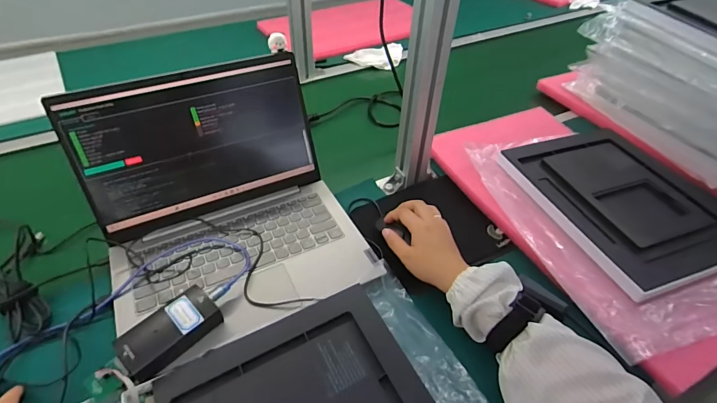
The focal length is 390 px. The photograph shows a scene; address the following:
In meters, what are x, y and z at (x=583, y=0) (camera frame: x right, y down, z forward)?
(0.740, -0.661, 1.296)

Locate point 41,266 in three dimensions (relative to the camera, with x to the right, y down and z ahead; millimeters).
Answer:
(-455, 93, 565)

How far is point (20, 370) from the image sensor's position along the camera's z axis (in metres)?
0.431

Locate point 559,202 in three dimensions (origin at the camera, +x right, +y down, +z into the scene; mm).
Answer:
(303, 1, 595)

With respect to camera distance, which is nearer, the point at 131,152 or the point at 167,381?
the point at 167,381

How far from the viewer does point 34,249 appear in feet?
1.845

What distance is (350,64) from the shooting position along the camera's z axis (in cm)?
102.4

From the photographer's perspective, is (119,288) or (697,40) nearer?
(119,288)

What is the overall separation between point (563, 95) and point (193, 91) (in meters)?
0.746

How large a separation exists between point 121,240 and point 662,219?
0.753 meters

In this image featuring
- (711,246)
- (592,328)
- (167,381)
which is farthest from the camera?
(711,246)

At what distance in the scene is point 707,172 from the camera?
2.056ft

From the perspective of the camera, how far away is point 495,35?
46.11 inches

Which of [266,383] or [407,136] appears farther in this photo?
[407,136]

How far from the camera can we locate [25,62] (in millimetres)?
996

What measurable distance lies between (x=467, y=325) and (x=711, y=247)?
0.337 meters

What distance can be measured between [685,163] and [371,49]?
744 mm

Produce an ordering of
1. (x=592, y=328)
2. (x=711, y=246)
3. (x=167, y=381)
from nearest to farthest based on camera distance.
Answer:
(x=167, y=381), (x=592, y=328), (x=711, y=246)

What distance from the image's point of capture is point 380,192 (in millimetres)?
663

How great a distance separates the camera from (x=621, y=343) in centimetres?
43.7

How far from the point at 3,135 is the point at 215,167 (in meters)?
0.524

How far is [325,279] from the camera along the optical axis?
0.521m

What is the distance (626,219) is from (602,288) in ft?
0.376
